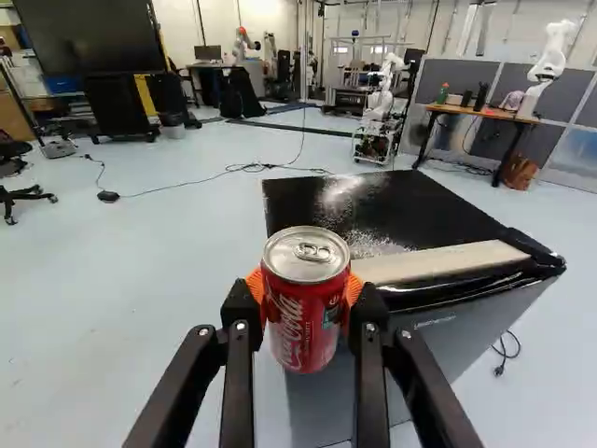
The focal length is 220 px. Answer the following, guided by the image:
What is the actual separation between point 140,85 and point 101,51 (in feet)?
4.556

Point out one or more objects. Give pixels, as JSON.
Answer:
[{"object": "upright red drink can", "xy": [304, 312]}]

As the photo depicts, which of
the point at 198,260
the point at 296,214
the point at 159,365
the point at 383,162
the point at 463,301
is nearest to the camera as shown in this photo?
the point at 463,301

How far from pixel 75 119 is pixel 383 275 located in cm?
571.9

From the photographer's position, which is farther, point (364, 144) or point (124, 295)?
point (364, 144)

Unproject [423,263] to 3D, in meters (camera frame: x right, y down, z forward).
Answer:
(0.185, 0.046, 0.356)

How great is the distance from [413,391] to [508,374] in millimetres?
1333

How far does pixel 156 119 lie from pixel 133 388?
479.5cm

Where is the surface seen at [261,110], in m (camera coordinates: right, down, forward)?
(-1.086, -2.967, 5.283)

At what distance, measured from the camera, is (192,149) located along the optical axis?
10.862ft

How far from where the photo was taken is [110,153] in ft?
10.232

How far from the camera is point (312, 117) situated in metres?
5.334

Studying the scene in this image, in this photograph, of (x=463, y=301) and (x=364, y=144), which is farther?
(x=364, y=144)

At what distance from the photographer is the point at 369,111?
2.737 meters

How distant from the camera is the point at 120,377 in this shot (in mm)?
906

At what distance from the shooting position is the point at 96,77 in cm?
277.4

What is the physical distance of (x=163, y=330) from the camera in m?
1.078

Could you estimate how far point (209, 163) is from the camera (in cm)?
286.9
